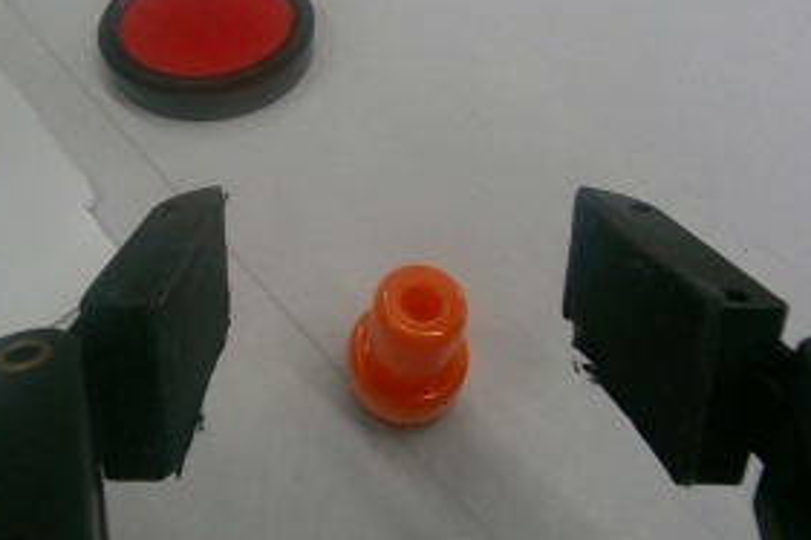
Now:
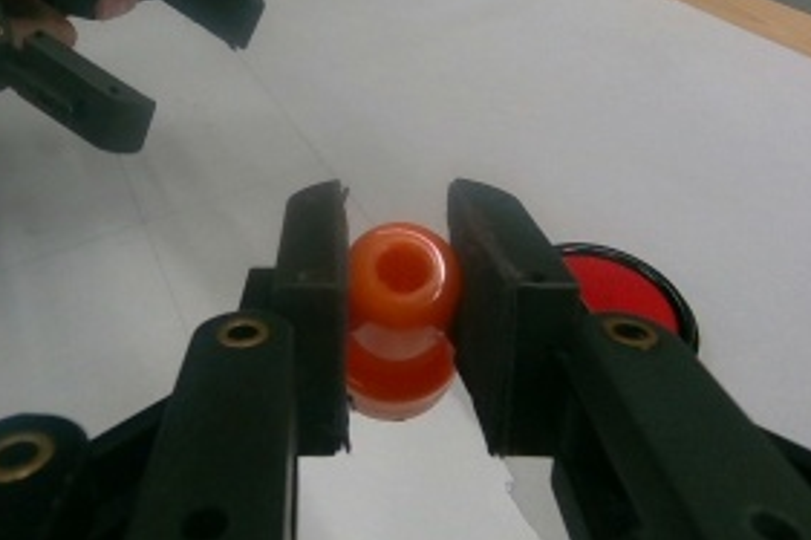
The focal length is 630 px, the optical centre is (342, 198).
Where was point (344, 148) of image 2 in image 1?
out of view
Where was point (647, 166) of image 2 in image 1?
out of view
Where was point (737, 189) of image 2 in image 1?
out of view
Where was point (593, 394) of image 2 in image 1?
on the gripper
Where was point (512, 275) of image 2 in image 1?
on the gripper
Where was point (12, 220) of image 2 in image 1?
out of view
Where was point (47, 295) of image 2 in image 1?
out of view
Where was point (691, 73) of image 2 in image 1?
out of view
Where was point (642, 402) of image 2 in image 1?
on the gripper
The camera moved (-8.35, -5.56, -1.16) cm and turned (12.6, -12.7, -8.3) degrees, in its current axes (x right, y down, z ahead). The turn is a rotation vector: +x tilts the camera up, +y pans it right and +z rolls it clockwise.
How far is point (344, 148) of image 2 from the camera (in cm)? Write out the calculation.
In image 1: out of view, so can't triangulate
Estimated depth ~ 32.9 cm
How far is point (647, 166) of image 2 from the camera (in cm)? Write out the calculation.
In image 1: out of view, so can't triangulate
Estimated depth ~ 30.6 cm
